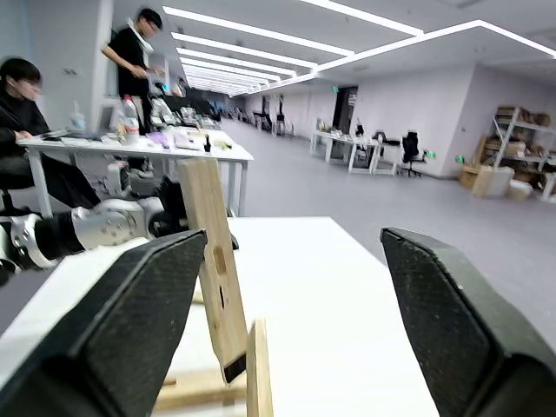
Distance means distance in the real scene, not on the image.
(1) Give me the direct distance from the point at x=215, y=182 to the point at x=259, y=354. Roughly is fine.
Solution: ~165 mm
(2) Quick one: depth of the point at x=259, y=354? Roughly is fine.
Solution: ~221 mm
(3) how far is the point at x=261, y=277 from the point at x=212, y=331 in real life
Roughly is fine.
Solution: ~300 mm
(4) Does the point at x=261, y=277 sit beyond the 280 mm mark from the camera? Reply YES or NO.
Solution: YES
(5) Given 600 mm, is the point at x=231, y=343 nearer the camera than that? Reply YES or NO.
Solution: YES
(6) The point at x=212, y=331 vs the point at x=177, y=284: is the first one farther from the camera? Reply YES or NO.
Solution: YES
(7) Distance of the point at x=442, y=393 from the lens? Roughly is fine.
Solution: ~65 mm
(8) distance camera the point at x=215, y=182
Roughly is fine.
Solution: ~266 mm
